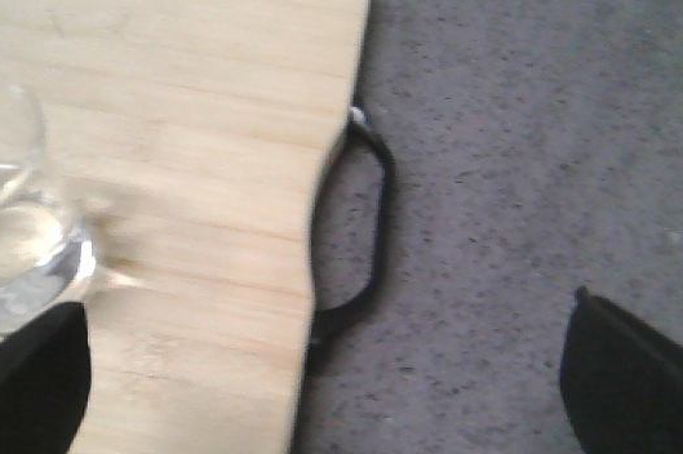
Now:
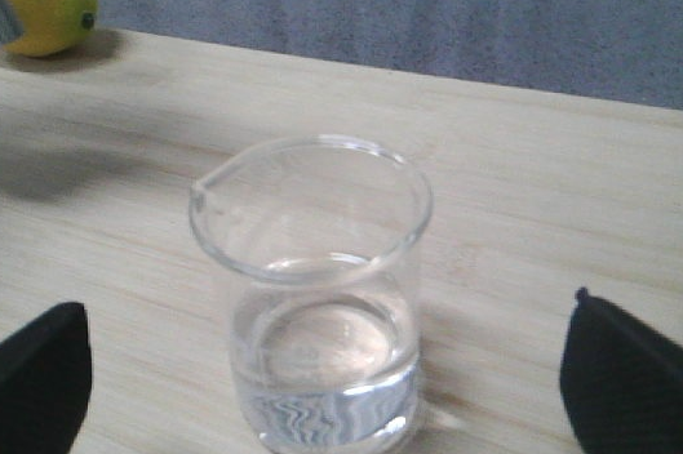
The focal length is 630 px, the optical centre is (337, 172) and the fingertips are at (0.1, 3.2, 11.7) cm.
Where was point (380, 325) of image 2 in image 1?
[52, 214]
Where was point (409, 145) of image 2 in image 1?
[105, 17]
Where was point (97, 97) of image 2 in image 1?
out of view
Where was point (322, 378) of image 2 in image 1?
[6, 267]
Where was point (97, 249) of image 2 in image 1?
out of view
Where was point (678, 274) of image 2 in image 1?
[317, 131]
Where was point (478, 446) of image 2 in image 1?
[143, 295]
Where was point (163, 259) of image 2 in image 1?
out of view
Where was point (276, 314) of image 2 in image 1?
out of view
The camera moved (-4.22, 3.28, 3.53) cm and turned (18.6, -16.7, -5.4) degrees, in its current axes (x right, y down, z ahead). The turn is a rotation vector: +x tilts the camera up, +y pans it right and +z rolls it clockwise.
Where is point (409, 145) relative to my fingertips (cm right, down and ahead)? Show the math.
Same point in image 1: (105, 17)
Lens distortion: small
Without the rotation = (105, 17) rotated by (-18.6, 16.7, 5.4) degrees = (308, 218)
Shift in x = 308 − 409 = -101 px
Pixels from centre = 308 − 337 = -29 px
Depth = (focal length × move right − pixels from centre × move ahead) / shift = (630 × (-4.22) − (-29) × 3.53) / (-101) = (-2658.6 − (-102.37)) / (-101) = -2556.23 / (-101) = 25.3 cm
Right of the camera = (x − centre x) × depth / focal length = (409 − 337) × 25.3 / 630 = 2.9 cm
Down from the camera = (y − centre y) × depth / focal length = (145 − 172) × 25.3 / 630 = -1.1 cm
From the fingertips = (right, down, depth) − fingertips = (2.9, -1.1, 25.3) − (0.1, 3.2, 11.7) = (2.8, -4.3, 13.6) cm
Is that point where the fingertips would close? no
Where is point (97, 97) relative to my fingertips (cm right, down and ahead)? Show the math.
Same point in image 1: out of view, so can't triangulate
Depth by eye ≈ 30.7 cm
Right of the camera = (x − centre x) × depth / focal length = (97 − 337) × 30.7 / 630 = -11.7 cm
Down from the camera = (y − centre y) × depth / focal length = (97 − 172) × 30.7 / 630 = -3.7 cm
From the fingertips = (right, down, depth) − fingertips = (-11.7, -3.7, 30.7) − (0.1, 3.2, 11.7) = (-11.8, -6.9, 19.0) cm
Is that point where the fingertips would close? no
